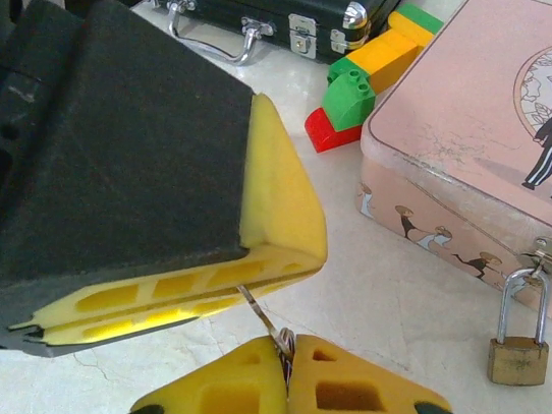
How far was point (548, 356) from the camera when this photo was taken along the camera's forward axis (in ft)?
0.80

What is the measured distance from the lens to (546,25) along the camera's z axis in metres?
0.27

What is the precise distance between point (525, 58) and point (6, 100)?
0.953ft

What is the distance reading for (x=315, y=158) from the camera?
0.34 meters

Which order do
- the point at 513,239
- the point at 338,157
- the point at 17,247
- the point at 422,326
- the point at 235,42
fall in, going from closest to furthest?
the point at 17,247
the point at 513,239
the point at 422,326
the point at 338,157
the point at 235,42

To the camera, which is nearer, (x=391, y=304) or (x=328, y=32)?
(x=391, y=304)

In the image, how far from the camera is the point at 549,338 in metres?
0.25

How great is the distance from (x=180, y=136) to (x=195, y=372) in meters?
0.04

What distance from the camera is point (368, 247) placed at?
0.29 m

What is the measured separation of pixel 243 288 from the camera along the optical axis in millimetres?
86

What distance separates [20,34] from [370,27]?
0.33 meters

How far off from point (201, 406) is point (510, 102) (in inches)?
9.84

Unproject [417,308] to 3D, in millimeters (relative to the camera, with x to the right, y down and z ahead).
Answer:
(95, 68, 266)

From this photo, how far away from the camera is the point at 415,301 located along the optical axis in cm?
26.8

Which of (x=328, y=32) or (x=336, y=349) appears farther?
(x=328, y=32)

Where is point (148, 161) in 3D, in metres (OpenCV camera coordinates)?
(-0.020, -0.007, 0.063)

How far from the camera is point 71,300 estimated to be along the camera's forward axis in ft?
0.20

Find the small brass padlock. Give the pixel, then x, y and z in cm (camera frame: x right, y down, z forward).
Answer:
[518,356], at (13.9, 8.6, 22.5)

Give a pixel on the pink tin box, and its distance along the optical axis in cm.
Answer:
(489, 118), 23.4 cm

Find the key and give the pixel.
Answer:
(257, 312)
